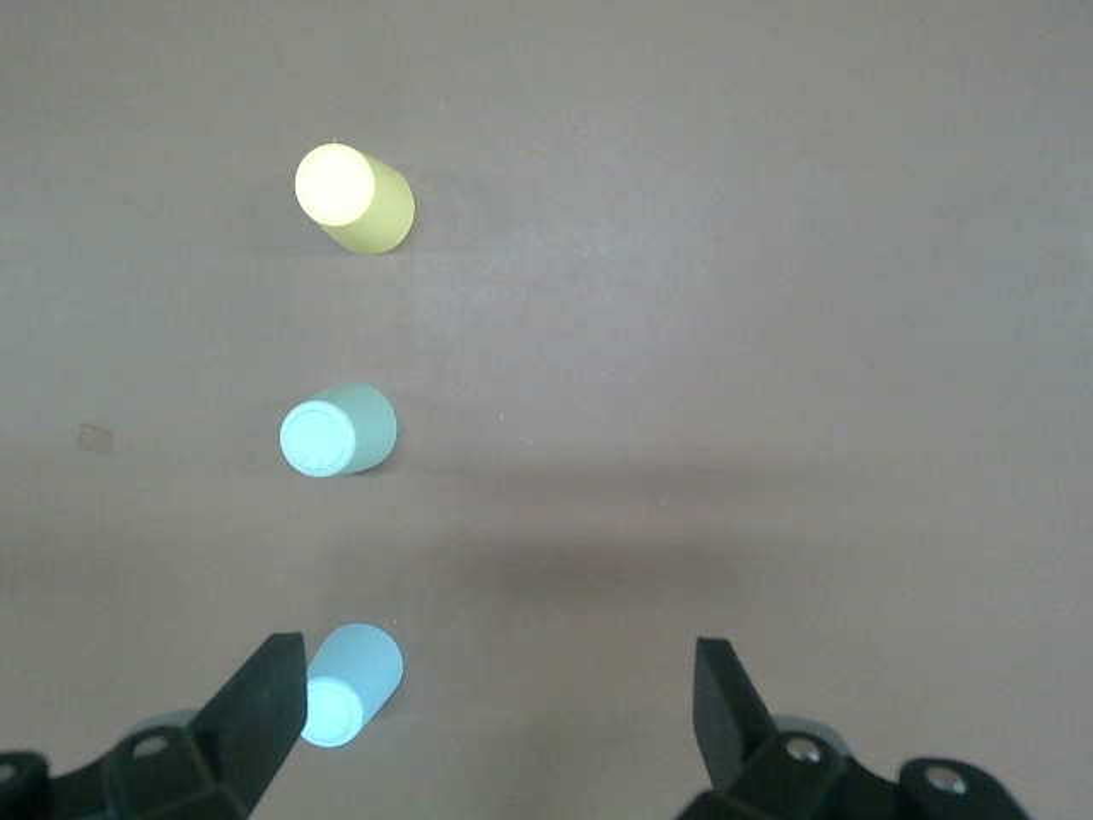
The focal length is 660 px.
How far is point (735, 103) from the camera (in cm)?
52.4
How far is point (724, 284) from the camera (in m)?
0.54
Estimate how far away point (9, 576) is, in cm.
58.0
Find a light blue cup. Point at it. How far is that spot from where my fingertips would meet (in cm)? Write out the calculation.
Where the fingertips would meet: at (507, 653), depth: about 16.4 cm
Light blue cup: at (344, 431), depth: about 47.4 cm
Forward = object depth - fingertip depth = 47.4 - 16.4 = 31.0 cm
Right of the fingertips: about -13.8 cm
Down from the fingertips: about -4.6 cm
Distance = sqrt(forward^2 + right^2 + down^2) = sqrt(31.0^2 + (-13.8)^2 + (-4.6)^2) = 34.2 cm
